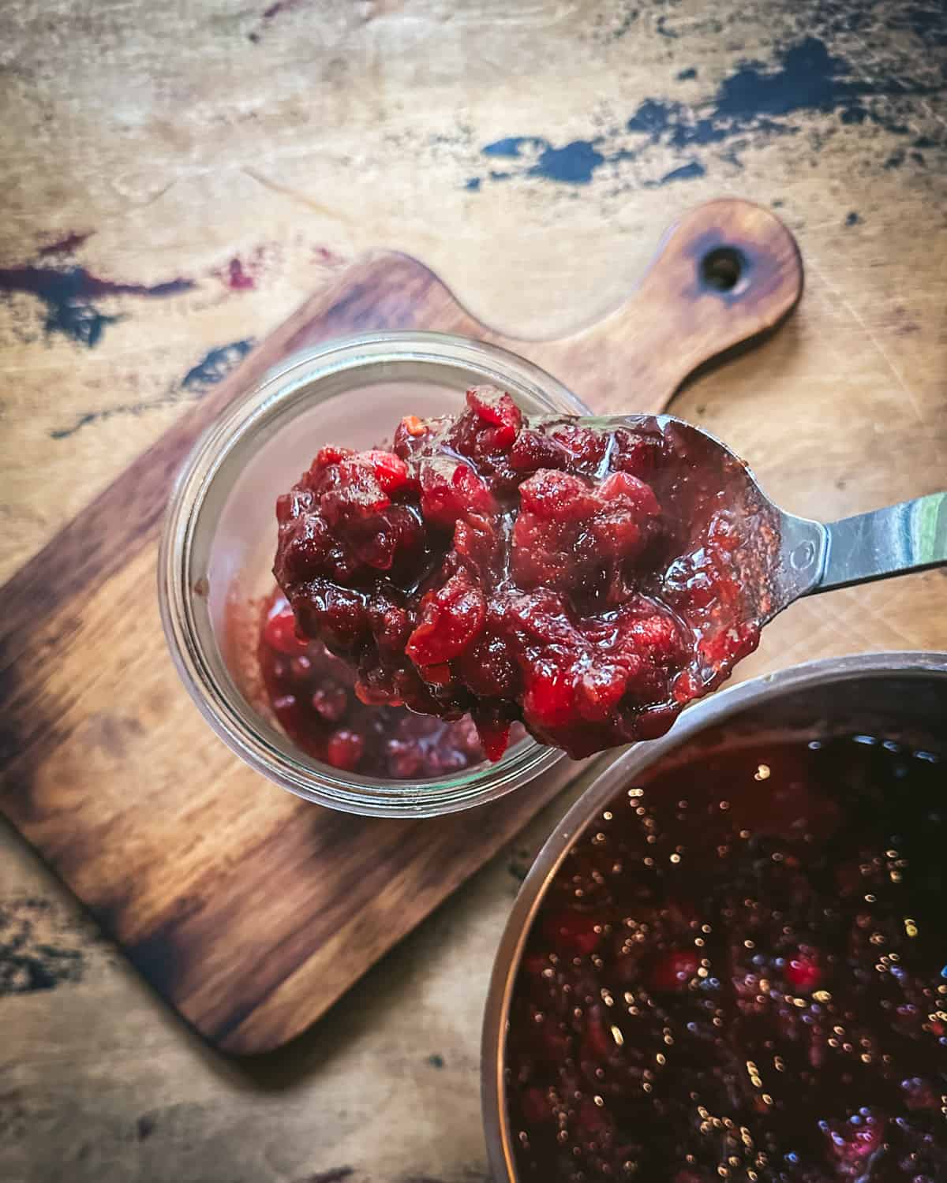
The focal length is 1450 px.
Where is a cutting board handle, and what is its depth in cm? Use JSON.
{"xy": [686, 307], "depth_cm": 33.3}
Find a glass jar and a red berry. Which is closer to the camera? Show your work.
Glass jar: at (244, 542), depth: about 32.5 cm
Red berry: at (447, 622), depth: about 24.6 cm
Depths: 24.6 < 32.5
Closer to the camera: red berry
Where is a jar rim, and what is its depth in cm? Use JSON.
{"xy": [193, 601], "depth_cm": 30.9}
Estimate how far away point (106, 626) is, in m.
0.330
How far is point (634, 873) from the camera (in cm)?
30.9
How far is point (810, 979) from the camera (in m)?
0.307
